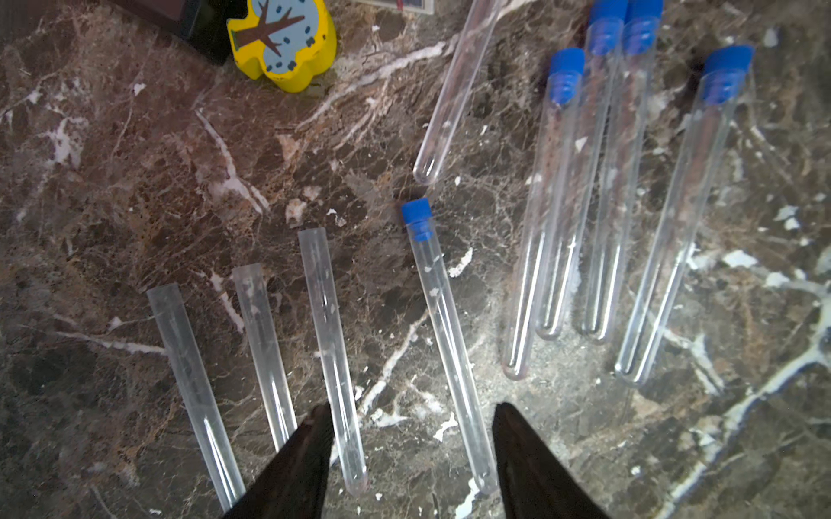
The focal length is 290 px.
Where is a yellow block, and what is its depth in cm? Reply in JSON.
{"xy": [288, 72], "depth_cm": 15.5}
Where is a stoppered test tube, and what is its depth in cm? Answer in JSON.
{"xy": [442, 323], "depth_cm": 16.9}
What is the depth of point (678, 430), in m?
0.161
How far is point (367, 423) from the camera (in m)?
0.180
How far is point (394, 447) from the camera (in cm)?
17.9
